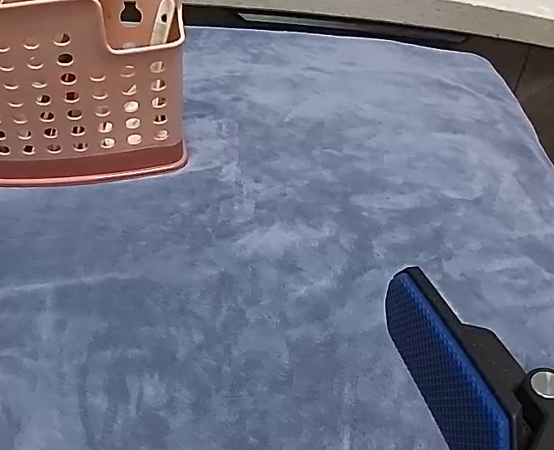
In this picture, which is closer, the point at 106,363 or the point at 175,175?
the point at 106,363

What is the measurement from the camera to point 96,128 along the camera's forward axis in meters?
0.328

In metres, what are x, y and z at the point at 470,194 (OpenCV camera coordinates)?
(0.150, -0.019, 0.379)

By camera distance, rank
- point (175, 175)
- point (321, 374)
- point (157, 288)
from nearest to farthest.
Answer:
point (321, 374) < point (157, 288) < point (175, 175)

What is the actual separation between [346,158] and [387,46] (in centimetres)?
21.3

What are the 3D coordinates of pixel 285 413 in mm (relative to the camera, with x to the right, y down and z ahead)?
(8, 99, 259)

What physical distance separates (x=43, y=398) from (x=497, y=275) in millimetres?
286

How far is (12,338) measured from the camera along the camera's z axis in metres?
0.262

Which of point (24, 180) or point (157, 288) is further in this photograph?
point (24, 180)

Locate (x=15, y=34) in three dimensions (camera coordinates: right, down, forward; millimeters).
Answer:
(-152, -109, 259)

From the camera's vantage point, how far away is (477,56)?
54.7 centimetres

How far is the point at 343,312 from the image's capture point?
299mm

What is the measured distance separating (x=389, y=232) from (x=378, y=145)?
0.096 m

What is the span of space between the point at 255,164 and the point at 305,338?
149 millimetres

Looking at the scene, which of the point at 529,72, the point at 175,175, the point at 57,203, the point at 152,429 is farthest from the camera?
the point at 529,72

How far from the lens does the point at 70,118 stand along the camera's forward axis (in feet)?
1.034

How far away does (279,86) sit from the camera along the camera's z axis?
45.6cm

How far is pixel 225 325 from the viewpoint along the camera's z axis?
0.943ft

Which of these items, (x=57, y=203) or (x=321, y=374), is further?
(x=57, y=203)

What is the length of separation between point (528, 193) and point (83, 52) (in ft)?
1.153

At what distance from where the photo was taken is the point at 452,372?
0.085 metres

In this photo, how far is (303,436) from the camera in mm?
252

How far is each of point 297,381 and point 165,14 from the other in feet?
0.832
